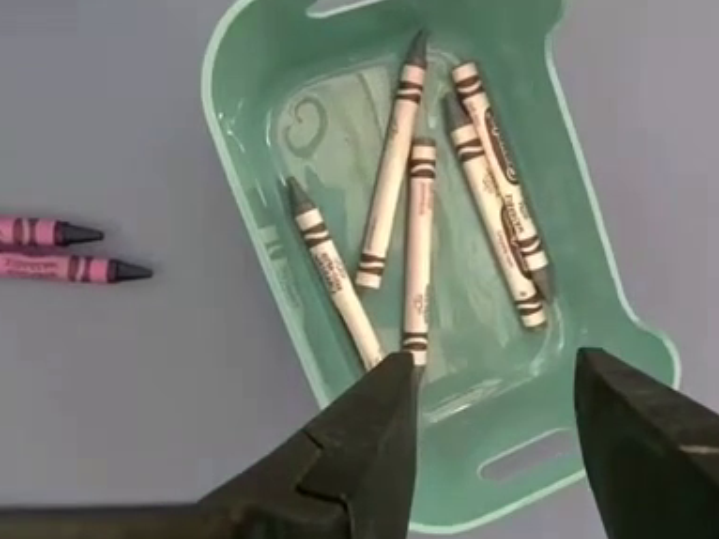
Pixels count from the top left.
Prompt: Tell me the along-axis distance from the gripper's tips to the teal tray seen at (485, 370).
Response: 112 mm

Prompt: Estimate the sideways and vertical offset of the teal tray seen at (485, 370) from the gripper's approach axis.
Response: right 8 mm, then down 57 mm

